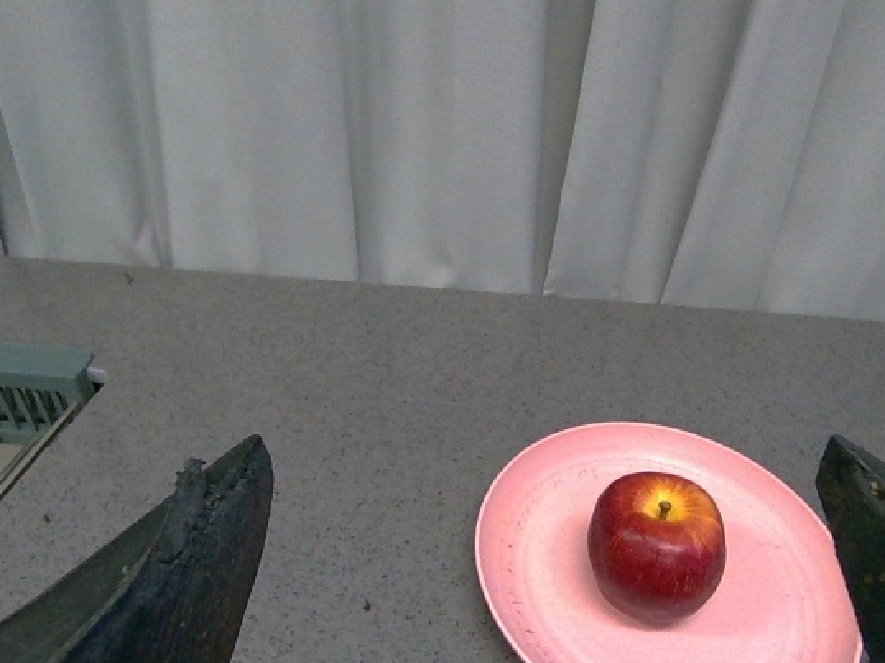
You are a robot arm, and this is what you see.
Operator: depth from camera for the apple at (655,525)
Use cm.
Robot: About 35.6 centimeters
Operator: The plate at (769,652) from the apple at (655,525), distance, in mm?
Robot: About 104 millimeters
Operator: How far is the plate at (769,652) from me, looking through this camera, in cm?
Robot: About 37.0 centimeters
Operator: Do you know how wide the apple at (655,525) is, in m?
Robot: About 0.075 meters
